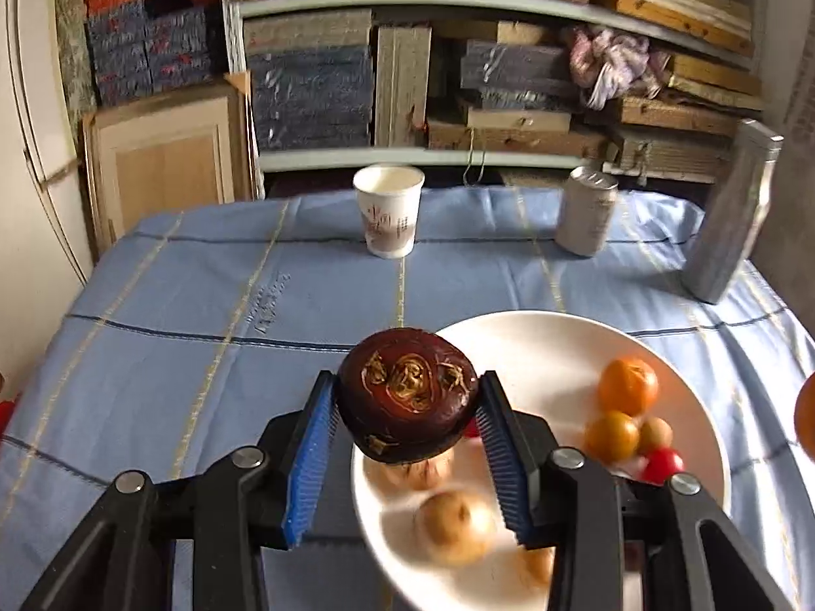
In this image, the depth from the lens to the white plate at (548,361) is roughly 31 centimeters.
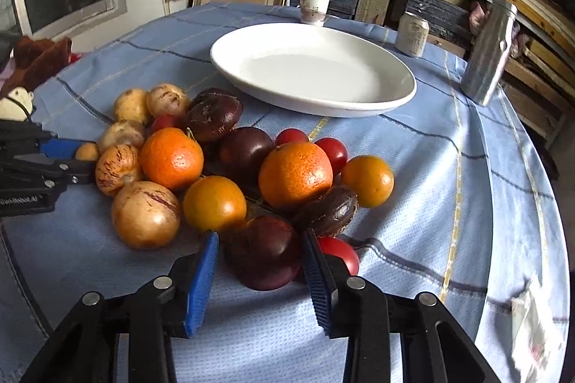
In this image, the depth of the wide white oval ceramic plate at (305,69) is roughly 30 centimeters.
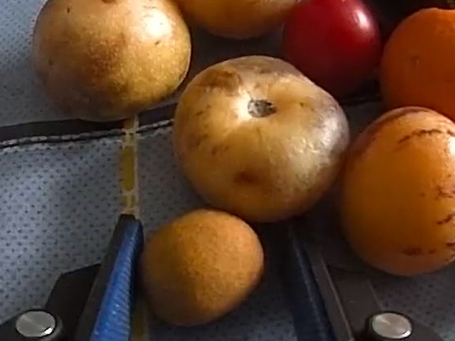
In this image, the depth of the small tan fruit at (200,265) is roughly 10 centimeters.
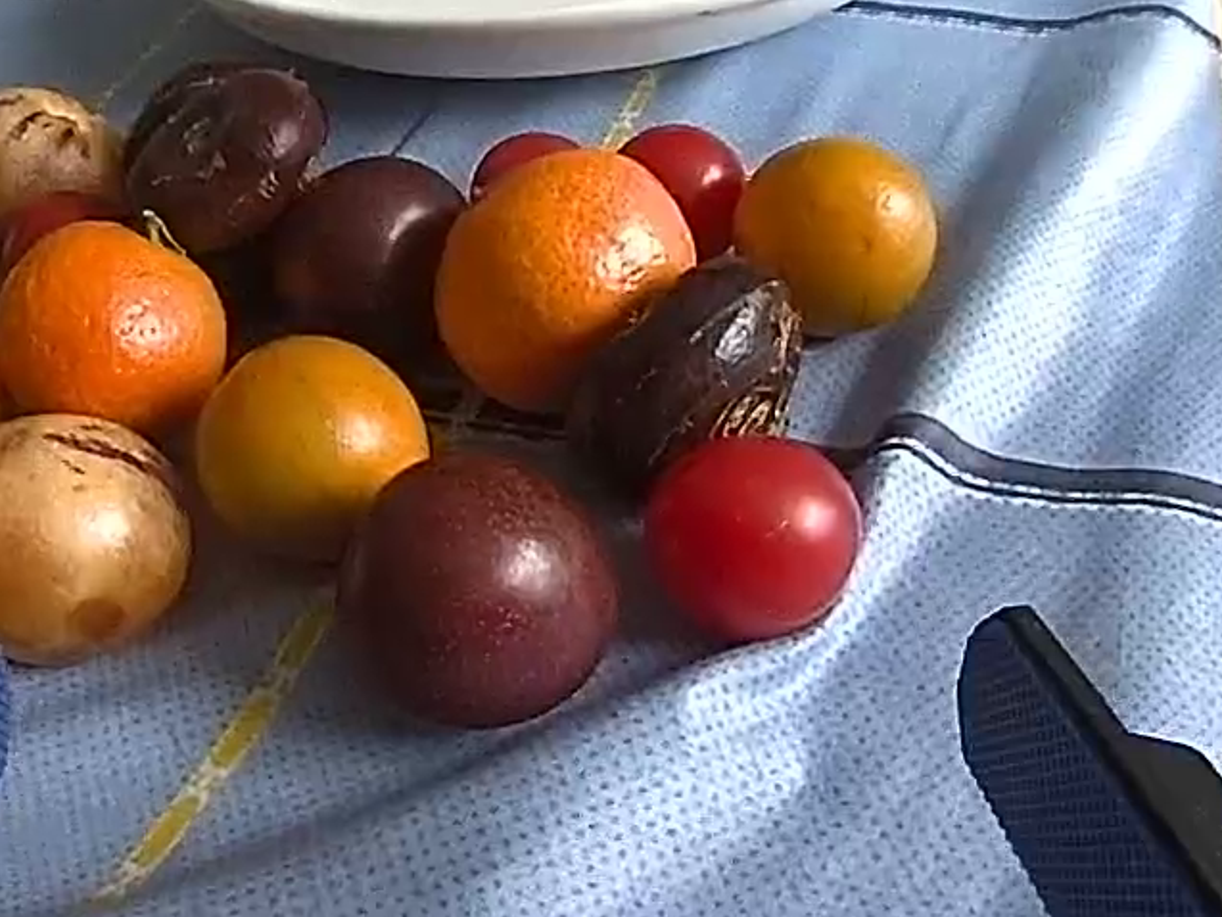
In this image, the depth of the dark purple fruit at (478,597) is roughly 15 centimeters.
